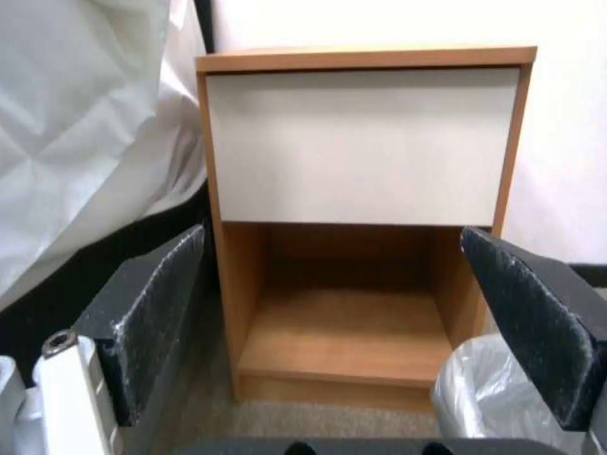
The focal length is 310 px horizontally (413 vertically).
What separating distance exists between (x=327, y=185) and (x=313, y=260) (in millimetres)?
361

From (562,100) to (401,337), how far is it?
19.66 inches

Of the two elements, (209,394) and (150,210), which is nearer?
(150,210)

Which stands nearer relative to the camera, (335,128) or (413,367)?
(335,128)

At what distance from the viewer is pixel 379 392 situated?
1.659ft

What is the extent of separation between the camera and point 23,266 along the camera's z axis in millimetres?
179

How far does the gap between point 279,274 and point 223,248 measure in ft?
0.89

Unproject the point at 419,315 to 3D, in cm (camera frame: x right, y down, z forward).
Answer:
(22.1, 12.6, 59.3)

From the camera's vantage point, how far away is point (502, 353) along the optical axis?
9.40 inches

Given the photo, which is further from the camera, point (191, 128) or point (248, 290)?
point (248, 290)

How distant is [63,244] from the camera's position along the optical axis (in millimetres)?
218

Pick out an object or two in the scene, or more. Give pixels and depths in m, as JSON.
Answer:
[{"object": "bag", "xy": [482, 394], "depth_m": 0.249}, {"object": "table", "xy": [360, 145], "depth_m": 0.377}]

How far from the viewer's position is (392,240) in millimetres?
723

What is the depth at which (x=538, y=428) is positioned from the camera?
0.25m

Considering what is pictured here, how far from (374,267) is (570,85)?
1.569 ft

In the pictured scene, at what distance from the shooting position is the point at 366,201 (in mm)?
400

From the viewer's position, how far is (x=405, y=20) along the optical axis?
0.61 metres

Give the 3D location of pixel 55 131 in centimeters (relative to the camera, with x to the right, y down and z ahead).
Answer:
(-16.4, -4.8, 20.4)
